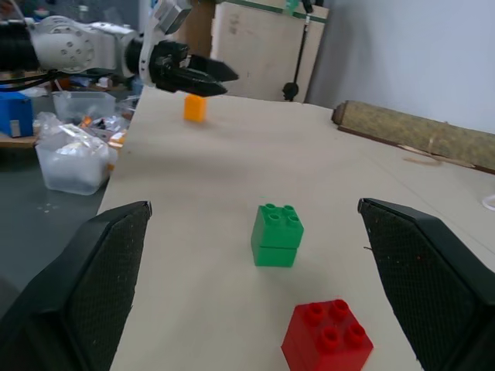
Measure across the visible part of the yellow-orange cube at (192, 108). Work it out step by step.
Real size ≈ 3.9 cm
Edges: (183, 108), (205, 109)
Size in the image = √((205 - 183)² + (109 - 108)²) = 22 px
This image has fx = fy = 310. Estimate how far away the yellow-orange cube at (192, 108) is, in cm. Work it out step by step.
Depth = focal length · real size / size in the image = 310 · 3.9 / 22 = 55.0 cm
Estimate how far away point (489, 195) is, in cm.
46.1
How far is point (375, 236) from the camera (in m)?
0.095
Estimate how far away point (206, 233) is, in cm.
26.6
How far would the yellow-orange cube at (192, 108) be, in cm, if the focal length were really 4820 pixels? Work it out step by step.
Depth = focal length · real size / size in the image = 4820 · 3.9 / 22 = 854.5 cm
